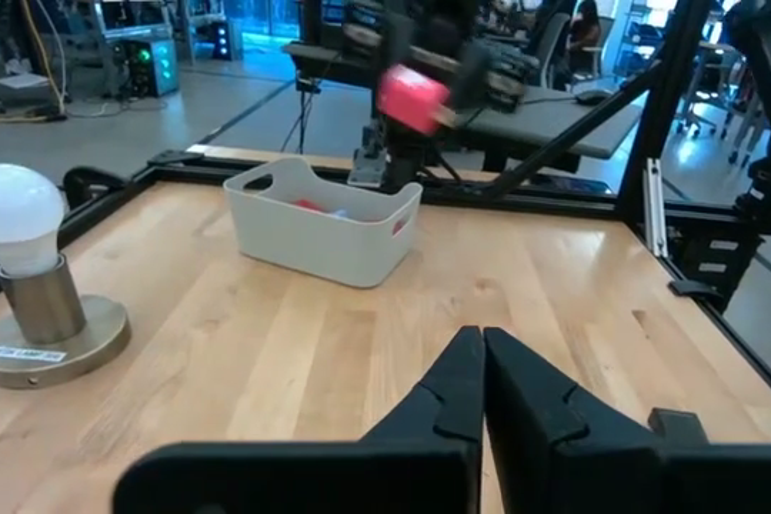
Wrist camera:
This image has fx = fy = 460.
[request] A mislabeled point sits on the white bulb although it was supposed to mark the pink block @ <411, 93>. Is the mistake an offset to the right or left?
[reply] left
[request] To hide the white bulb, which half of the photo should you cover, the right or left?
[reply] left
